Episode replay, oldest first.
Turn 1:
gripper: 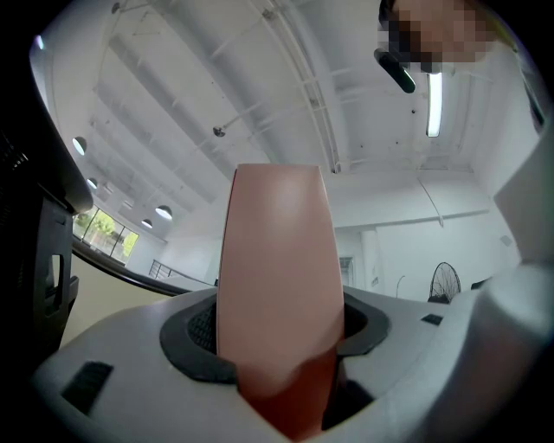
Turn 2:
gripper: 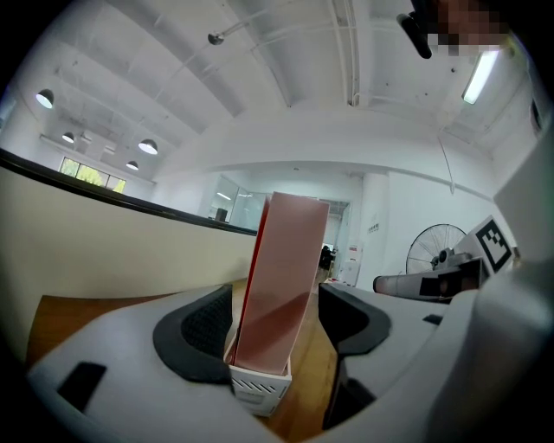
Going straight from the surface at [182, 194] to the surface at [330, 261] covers 5.37 m.
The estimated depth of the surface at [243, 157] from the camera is 2.22 m.
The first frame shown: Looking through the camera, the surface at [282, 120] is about 1.95 m away.
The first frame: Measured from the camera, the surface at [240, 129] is 2.20 m away.
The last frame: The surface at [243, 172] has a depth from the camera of 3.90 m.
